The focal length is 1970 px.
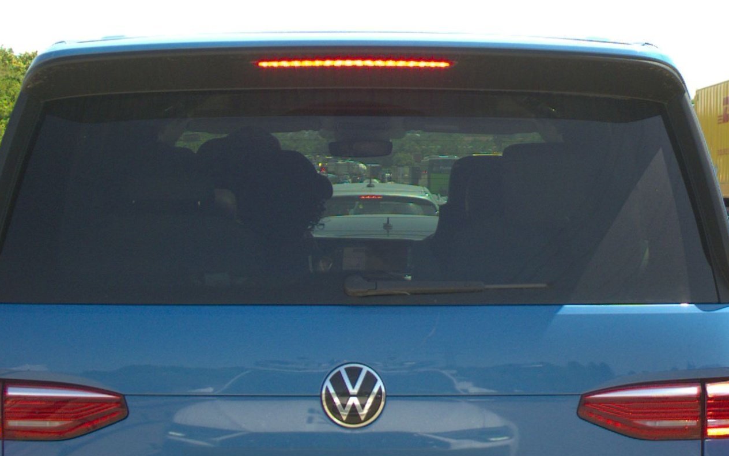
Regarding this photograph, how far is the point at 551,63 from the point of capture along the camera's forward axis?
4.11 meters

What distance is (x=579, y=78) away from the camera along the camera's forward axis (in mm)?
3993

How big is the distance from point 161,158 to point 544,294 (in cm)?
85

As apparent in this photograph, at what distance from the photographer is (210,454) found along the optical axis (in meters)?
4.04

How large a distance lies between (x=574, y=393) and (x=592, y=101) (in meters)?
0.60

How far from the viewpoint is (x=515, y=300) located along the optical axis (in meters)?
4.08

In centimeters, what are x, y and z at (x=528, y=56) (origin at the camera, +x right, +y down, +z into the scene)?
(39, -41, 474)

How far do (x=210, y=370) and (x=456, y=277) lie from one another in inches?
21.4

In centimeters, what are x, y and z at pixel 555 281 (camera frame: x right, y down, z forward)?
(41, 11, 426)

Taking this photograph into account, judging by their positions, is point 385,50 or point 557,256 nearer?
point 557,256

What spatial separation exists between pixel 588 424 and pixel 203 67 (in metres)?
1.06

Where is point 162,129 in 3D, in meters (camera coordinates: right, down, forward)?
(-0.42, -0.20, 4.12)

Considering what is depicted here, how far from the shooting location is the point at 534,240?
414 centimetres

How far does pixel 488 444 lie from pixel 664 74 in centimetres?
86

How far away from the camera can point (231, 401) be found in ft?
13.2

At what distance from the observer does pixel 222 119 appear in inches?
162

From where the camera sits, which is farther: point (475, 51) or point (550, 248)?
point (475, 51)

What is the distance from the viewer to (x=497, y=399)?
401cm

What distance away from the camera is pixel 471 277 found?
412 centimetres

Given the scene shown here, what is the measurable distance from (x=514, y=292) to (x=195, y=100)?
78 cm

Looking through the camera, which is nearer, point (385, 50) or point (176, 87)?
point (176, 87)
